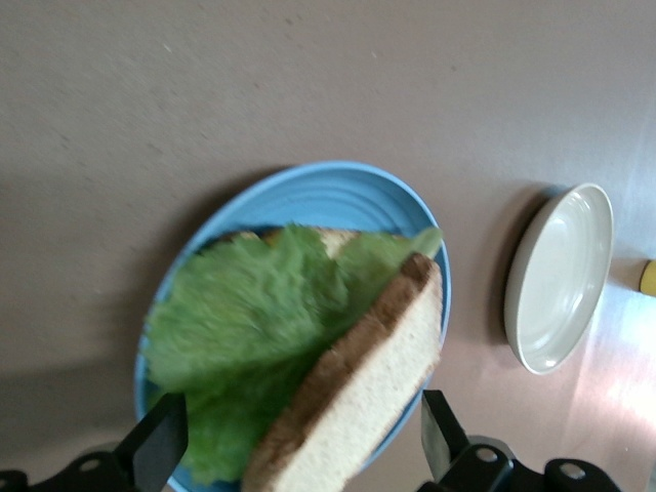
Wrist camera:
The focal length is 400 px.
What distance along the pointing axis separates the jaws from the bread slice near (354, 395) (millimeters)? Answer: 8 mm.
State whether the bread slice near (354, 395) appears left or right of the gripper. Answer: Right.
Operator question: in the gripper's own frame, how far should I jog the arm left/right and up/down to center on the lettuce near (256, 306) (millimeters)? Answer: 22 mm to the left; 36 mm up.
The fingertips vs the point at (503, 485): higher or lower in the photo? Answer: Higher.
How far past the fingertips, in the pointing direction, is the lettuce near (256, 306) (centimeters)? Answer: 1.3 cm.
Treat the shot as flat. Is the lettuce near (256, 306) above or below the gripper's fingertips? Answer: Above.
